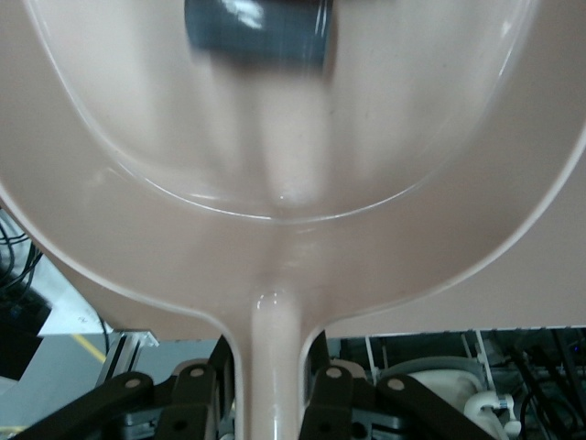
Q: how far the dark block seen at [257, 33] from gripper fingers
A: 0.146 m
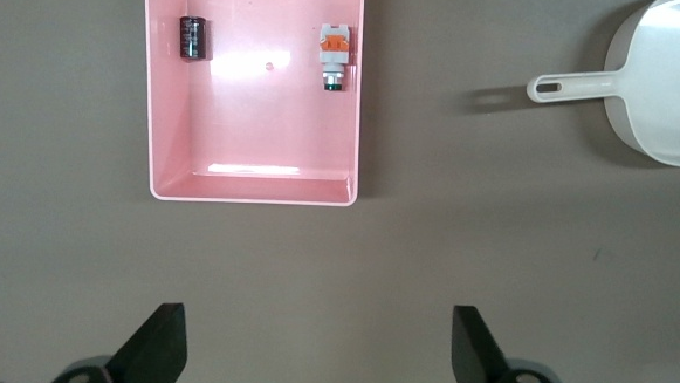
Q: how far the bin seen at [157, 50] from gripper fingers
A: 0.446 m
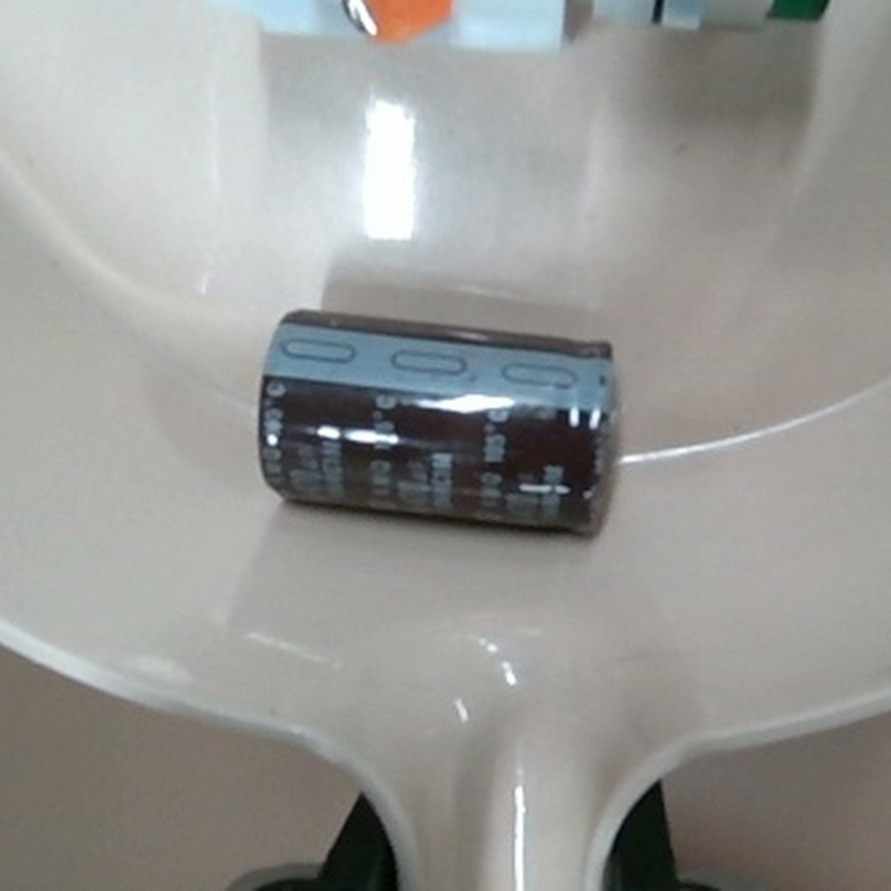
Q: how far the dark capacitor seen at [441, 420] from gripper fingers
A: 0.071 m
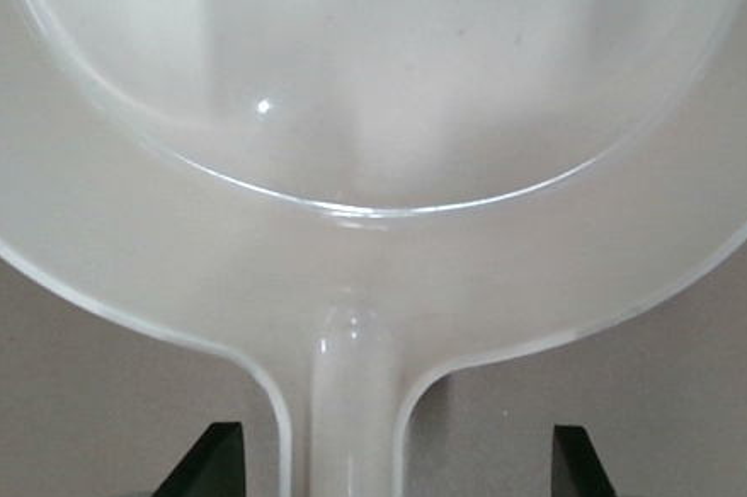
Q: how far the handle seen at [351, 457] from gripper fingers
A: 0.012 m
